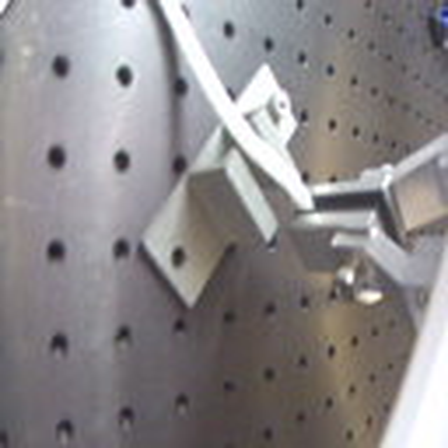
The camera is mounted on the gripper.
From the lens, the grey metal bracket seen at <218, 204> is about 140mm away.
